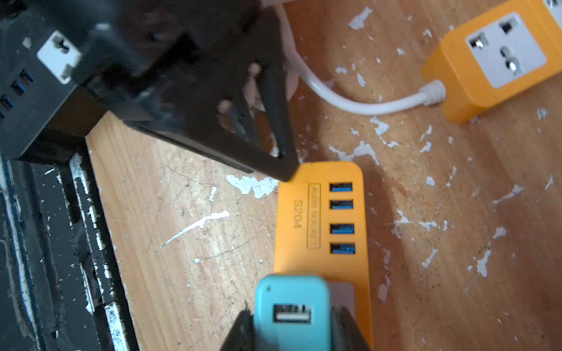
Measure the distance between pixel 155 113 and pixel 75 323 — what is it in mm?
197

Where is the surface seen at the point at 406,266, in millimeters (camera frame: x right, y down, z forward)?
(83, 55, 173)

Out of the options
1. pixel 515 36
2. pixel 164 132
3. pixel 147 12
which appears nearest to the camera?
pixel 147 12

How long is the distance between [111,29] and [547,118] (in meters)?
0.243

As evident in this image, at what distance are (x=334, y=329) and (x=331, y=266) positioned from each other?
50 mm

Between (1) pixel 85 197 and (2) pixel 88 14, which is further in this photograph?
(1) pixel 85 197

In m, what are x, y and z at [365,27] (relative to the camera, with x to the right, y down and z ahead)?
(0.062, -0.102, 0.194)

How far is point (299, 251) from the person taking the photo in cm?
14.0

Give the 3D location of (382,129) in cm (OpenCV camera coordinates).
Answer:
(7.1, -3.0, 18.4)

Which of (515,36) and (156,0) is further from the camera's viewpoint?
(515,36)

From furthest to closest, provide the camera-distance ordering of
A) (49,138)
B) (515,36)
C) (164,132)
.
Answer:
(49,138)
(515,36)
(164,132)

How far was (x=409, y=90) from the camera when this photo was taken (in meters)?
0.184

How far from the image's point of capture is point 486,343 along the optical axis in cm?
16.1

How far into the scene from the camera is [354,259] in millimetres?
132

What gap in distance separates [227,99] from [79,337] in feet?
0.681

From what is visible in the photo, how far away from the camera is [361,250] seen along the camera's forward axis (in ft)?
0.435

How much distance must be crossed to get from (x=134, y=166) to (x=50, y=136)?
2.22 inches

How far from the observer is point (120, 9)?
0.075 meters

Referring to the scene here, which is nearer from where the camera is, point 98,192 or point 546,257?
point 546,257

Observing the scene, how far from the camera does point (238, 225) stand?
0.629 feet

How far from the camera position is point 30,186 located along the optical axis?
0.222 meters

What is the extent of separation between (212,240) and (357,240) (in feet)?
0.347

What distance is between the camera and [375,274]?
0.574 feet
